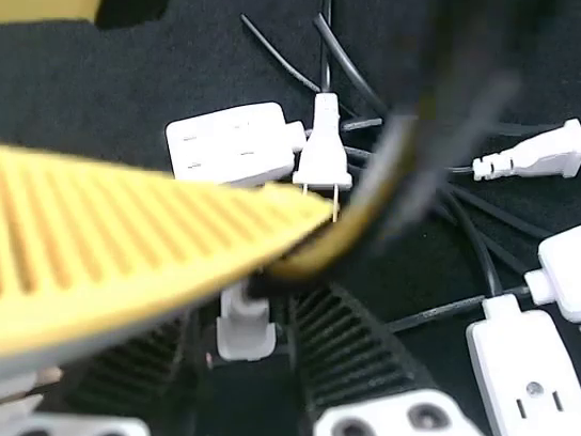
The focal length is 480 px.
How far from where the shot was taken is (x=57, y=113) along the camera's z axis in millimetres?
229

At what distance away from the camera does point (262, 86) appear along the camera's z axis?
22.1 centimetres

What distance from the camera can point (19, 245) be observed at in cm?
4.4

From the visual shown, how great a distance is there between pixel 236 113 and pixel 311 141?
3.3cm

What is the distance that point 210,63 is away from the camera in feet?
0.74

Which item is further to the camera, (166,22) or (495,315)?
(166,22)

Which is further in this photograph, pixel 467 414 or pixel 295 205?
pixel 467 414

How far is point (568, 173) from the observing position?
0.635 ft

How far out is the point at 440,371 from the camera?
190mm

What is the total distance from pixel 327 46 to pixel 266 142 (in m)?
0.06

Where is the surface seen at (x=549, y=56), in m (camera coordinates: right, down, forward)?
(0.112, -0.070, 0.212)

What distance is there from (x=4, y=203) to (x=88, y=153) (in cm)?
19.3

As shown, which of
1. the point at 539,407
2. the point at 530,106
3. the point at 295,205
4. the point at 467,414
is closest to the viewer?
the point at 295,205

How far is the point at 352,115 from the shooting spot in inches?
8.37

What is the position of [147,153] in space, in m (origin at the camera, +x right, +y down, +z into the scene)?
(-0.066, -0.030, 0.220)

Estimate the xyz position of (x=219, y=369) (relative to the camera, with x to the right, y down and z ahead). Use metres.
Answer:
(-0.029, 0.061, 0.198)

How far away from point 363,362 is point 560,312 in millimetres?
131

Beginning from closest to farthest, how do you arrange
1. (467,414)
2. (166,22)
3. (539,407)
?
(539,407), (467,414), (166,22)

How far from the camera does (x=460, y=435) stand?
76mm

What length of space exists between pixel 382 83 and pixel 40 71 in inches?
6.58

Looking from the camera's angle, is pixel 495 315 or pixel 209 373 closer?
pixel 495 315

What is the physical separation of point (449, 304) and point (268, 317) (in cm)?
9.8

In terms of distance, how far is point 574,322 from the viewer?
17.5 cm
